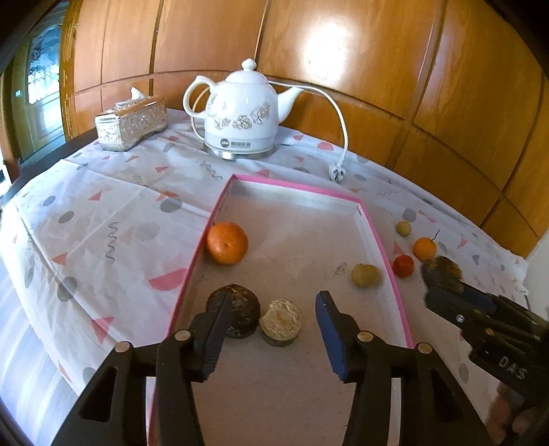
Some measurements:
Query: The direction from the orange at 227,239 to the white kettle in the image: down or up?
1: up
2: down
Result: 1: up
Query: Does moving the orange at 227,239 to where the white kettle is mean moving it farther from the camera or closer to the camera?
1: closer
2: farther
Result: 2: farther
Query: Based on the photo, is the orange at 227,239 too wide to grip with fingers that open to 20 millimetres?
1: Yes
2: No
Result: 1: Yes
